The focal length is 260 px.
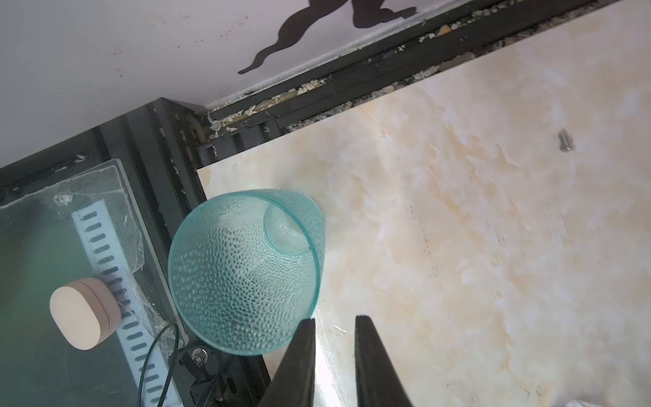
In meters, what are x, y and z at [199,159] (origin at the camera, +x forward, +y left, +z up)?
(0.257, 0.125, 0.041)

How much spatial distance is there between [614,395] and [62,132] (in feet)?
1.801

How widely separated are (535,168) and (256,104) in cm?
27.1

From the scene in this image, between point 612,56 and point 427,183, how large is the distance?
176 millimetres

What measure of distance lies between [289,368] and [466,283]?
214mm

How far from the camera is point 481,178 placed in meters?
0.222

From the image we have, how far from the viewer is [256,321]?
0.152 m

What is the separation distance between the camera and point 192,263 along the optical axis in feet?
0.477

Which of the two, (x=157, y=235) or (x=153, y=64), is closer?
(x=153, y=64)

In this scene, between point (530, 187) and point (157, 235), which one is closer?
point (530, 187)

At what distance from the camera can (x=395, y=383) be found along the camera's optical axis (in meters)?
0.067

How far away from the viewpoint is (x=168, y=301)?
10.33 inches

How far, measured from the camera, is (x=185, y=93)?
23.9cm

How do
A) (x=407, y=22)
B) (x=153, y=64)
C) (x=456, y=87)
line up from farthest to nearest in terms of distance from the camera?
1. (x=407, y=22)
2. (x=456, y=87)
3. (x=153, y=64)

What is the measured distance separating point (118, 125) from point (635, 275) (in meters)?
0.482

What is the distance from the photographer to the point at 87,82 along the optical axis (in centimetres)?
18.6

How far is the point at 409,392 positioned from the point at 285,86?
12.18 inches

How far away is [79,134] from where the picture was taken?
0.838 feet

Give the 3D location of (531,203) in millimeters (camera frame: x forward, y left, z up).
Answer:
(220, -179, 0)

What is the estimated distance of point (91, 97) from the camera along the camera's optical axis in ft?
0.674

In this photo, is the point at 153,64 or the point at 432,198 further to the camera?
the point at 432,198

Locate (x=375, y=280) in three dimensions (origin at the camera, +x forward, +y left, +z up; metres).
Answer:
(0.244, -0.047, -0.067)

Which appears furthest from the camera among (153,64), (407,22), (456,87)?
(407,22)
